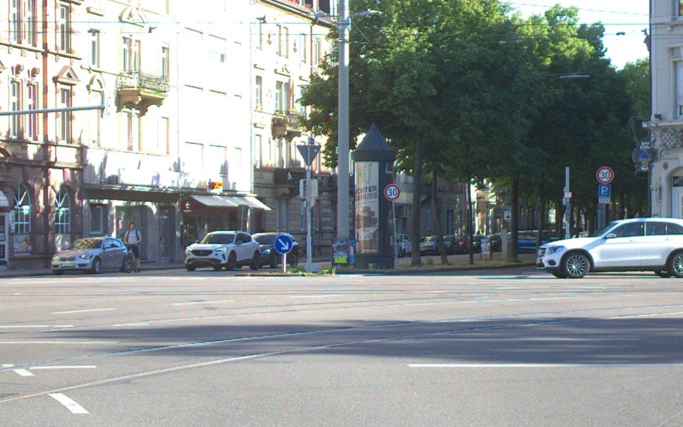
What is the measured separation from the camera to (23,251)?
69.5 meters

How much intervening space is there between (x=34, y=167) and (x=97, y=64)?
24.1 feet

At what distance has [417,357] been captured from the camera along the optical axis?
17.8 meters

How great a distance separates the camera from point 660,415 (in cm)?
1315

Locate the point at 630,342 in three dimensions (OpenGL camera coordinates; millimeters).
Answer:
(3297, -1460, -19951)

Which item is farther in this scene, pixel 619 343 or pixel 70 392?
pixel 619 343

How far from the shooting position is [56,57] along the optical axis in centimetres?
7321

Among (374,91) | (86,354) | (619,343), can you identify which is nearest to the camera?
(86,354)

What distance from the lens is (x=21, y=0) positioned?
70326mm

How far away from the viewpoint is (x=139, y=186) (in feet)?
258

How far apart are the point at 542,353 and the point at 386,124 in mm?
52196

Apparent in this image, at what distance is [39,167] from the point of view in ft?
235

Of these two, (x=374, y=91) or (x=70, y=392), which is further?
(x=374, y=91)

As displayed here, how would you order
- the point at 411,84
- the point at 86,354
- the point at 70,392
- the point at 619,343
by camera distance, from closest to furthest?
the point at 70,392
the point at 86,354
the point at 619,343
the point at 411,84

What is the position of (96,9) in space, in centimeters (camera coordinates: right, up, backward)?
(-1074, 885, -7679)

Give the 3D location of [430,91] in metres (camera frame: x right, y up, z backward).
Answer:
(3.42, 4.69, -67.59)

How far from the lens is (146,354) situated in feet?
59.6

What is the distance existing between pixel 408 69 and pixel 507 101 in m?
4.20

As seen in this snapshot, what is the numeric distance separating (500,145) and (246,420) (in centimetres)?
6788

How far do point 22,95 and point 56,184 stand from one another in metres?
4.53

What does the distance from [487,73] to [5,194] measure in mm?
19384

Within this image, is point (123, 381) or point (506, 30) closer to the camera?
point (123, 381)

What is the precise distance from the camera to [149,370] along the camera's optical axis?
1613 centimetres
